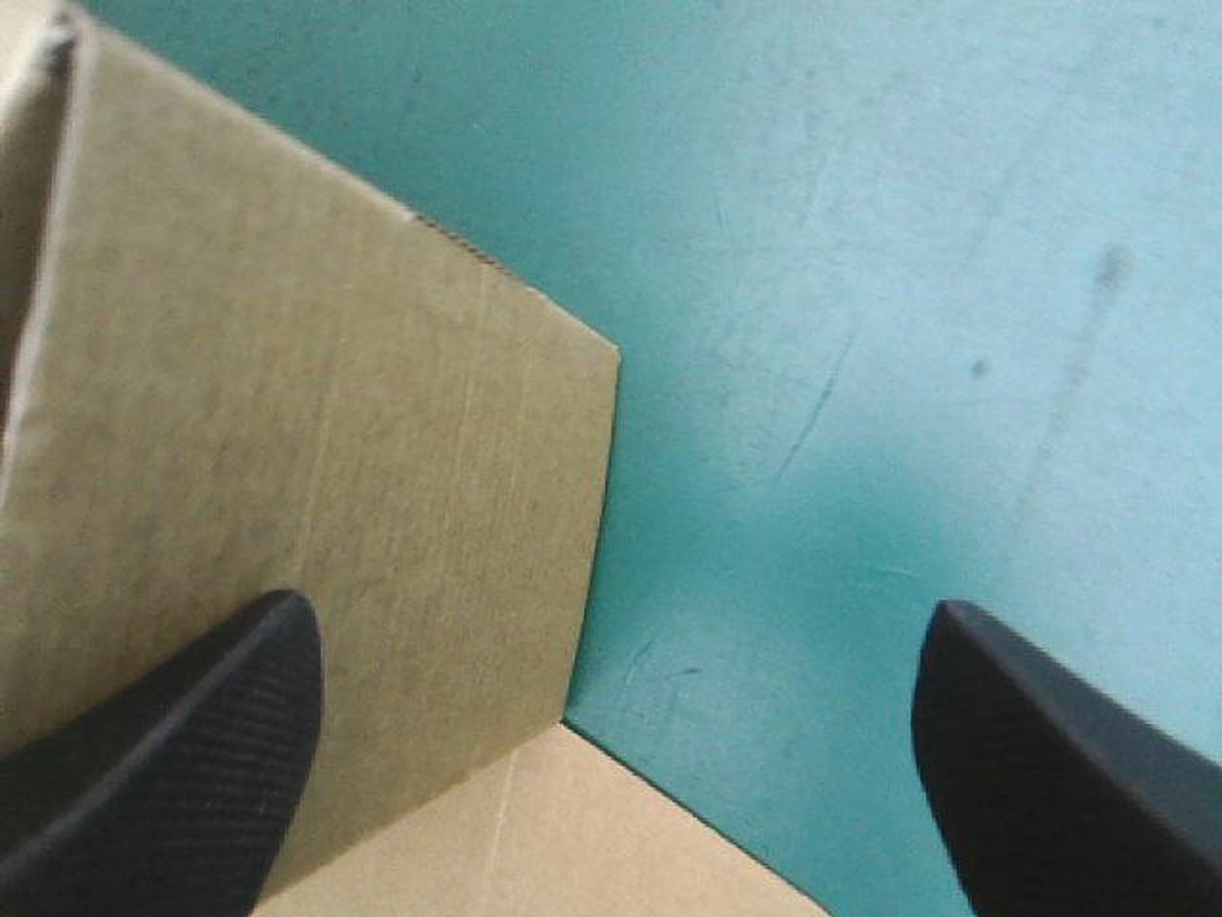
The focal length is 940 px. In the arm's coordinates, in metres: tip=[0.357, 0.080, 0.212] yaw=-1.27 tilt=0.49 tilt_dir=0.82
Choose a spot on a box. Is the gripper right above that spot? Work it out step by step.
Box: pixel (273, 383)
Where the gripper would land: (739, 566)
Gap right in the image: about -0.042 m
Gap up in the image: about 0.035 m
Image right, in the arm's axes = (cos(yaw), sin(yaw)) = (cos(-1.27), sin(-1.27)) = (0.296, -0.955)
Image up, in the arm's axes = (-sin(yaw), cos(yaw)) = (0.955, 0.296)
Move = gap right * image right + gap up * image up = -0.042 * (0.296, -0.955) + 0.035 * (0.955, 0.296) = (0.021, 0.050) m
Target = tip + move = (0.357, 0.080) + (0.021, 0.050) = (0.378, 0.130) m
Distance to move = sqrt(0.021^2 + 0.050^2) = 0.054 m
Lined up (within 0.02 m)? 0.054 >= 0.02, so no
